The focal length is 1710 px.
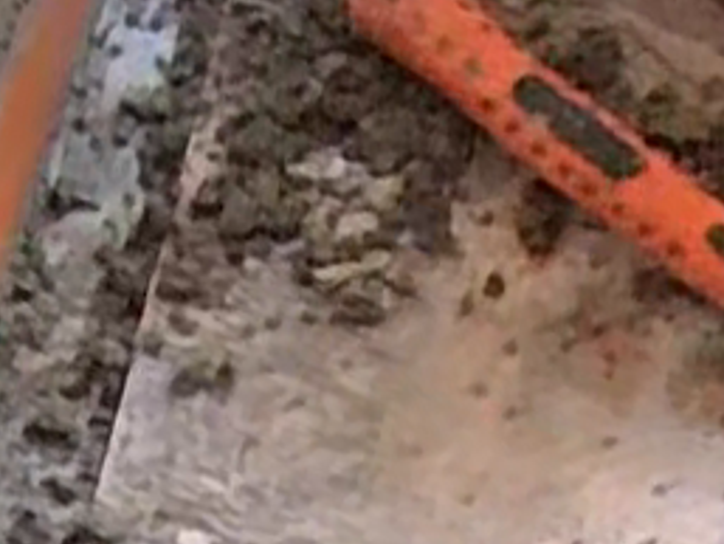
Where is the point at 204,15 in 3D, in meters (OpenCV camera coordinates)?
(-0.053, -0.087, 0.589)

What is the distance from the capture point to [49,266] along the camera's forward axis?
55.8 centimetres

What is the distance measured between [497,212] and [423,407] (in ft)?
0.235

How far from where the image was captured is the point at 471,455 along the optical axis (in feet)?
1.711

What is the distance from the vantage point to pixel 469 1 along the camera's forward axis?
1.851 feet

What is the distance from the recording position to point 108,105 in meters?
0.584

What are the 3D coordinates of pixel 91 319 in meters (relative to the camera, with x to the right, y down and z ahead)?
(-0.086, 0.016, 0.549)

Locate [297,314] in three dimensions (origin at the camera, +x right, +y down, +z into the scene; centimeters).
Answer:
(-2.0, 1.4, 53.9)

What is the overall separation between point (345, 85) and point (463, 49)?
1.98 inches

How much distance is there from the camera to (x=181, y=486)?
51.6 centimetres

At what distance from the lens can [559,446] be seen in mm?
523

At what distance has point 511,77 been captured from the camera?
1.762ft

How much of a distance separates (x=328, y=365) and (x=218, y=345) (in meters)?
0.035

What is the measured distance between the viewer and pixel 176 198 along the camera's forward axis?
21.83 inches

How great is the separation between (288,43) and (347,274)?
0.288 ft

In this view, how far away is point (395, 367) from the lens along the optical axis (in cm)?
53.0

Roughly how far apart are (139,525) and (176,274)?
0.271ft
